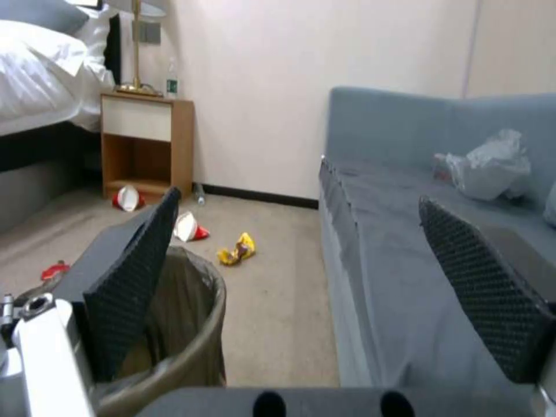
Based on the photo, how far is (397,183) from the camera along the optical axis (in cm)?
93.4

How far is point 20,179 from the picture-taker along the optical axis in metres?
1.102

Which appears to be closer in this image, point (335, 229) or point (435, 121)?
point (335, 229)

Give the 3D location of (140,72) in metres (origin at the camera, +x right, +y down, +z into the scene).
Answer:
(-0.787, -0.575, 1.583)

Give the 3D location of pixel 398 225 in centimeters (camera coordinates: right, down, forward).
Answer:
(24.2, 2.6, 57.0)

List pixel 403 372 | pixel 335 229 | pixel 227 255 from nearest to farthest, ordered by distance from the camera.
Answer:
pixel 403 372
pixel 335 229
pixel 227 255

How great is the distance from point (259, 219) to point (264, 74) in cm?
60.8

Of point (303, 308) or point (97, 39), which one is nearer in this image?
point (303, 308)

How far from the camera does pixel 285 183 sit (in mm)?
1699

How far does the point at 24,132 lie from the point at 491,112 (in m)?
1.790

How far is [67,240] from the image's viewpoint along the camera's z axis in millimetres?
1039

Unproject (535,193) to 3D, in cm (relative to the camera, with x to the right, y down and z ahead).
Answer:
(78.1, -3.4, 84.7)

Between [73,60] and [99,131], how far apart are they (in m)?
0.381

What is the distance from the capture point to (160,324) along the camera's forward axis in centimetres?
46.3

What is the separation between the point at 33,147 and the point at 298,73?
4.032 ft

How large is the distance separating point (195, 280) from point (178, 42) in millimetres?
1407

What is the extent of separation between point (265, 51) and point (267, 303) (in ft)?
3.567

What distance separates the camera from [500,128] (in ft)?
3.361

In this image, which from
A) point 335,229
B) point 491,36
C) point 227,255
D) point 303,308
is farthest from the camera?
point 491,36

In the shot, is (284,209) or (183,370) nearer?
(183,370)

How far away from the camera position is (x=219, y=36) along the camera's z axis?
153.3cm

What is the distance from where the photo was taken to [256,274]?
3.313 ft

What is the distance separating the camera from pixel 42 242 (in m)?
0.998
